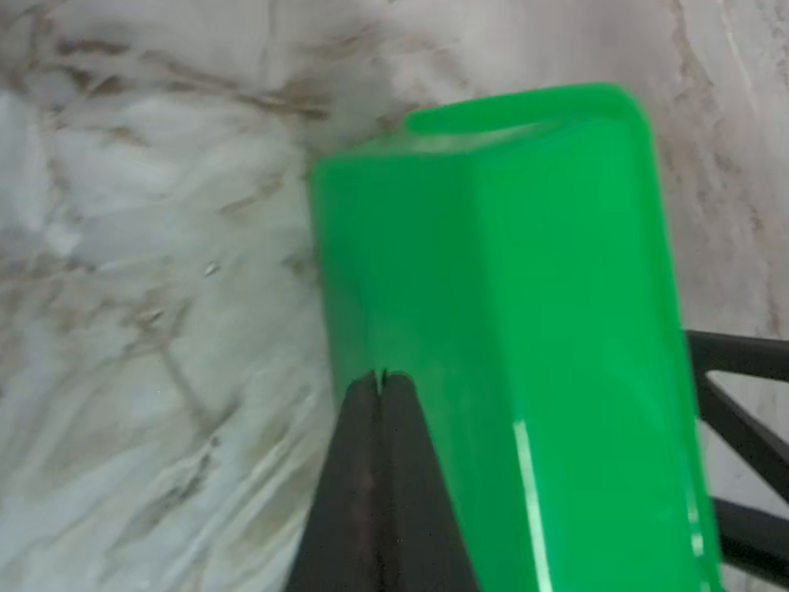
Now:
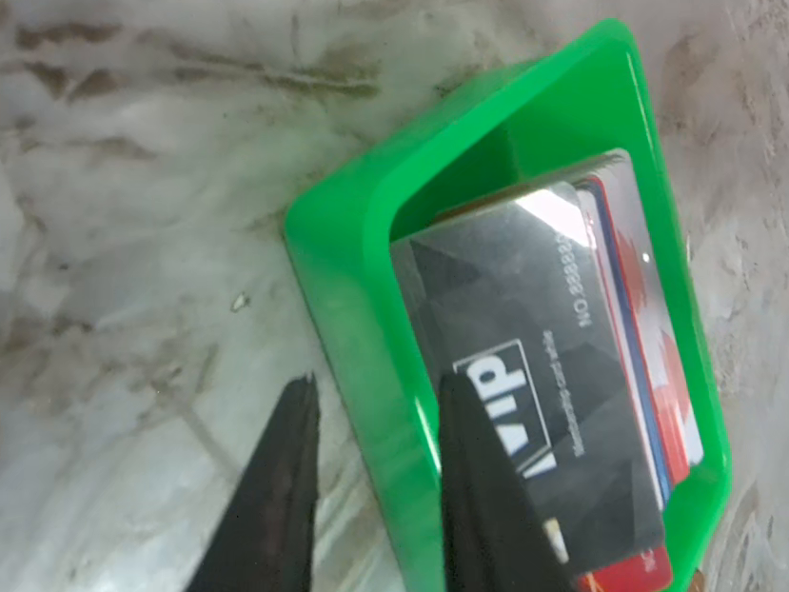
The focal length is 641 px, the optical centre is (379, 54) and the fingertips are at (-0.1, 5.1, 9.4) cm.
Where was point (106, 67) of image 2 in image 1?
[118, 74]
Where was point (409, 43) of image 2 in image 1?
[357, 80]
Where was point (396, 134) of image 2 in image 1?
[348, 152]
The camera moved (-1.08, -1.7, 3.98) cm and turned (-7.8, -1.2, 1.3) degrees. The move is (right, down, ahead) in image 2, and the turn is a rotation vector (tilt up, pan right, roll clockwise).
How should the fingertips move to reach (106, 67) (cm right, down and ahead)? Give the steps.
Same point in image 1: (118, 74)
Lens distortion: small
Without the rotation = (118, 74) rotated by (7.8, 1.2, -1.3) degrees = (132, -8)
Parallax in y = -8 - 67 = -75 px
Pixels from centre = -8 - 54 = -62 px
Depth = (focal length × move down - pixels from centre × move ahead) / parallax = (641 × (-1.7) - (-62) × 3.98) / (-75) = (-1089.7 - (-246.76)) / (-75) = -842.94 / (-75) = 11.2 cm
Right of the camera = (x - centre x) × depth / focal length = (106 - 379) × 11.2 / 641 = -4.8 cm
Down from the camera = (y - centre y) × depth / focal length = (67 - 54) × 11.2 / 641 = 0.2 cm
Offset = (right, down, depth) - fingertips = (-4.8, 0.2, 11.2) - (-0.1, 5.1, 9.4) = (-4.7, -4.9, 1.8) cm
Would closing now pinch that exact spot? no
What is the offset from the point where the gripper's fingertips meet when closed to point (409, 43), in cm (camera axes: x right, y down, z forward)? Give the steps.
Same point in image 1: (357, 80)
Lens distortion: small
Without the rotation = (357, 80) rotated by (7.8, 1.2, -1.3) degrees = (370, -7)
Parallax in y = -7 - 43 = -50 px
Pixels from centre = -7 - 54 = -61 px
Depth = (focal length × move down - pixels from centre × move ahead) / parallax = (641 × (-1.7) - (-61) × 3.98) / (-50) = (-1089.7 - (-242.78)) / (-50) = -846.92 / (-50) = 16.9 cm
Right of the camera = (x - centre x) × depth / focal length = (409 - 379) × 16.9 / 641 = 0.8 cm
Down from the camera = (y - centre y) × depth / focal length = (43 - 54) × 16.9 / 641 = -0.3 cm
Offset = (right, down, depth) - fingertips = (0.8, -0.3, 16.9) - (-0.1, 5.1, 9.4) = (0.9, -5.4, 7.5) cm
Would closing now pinch that exact spot? no
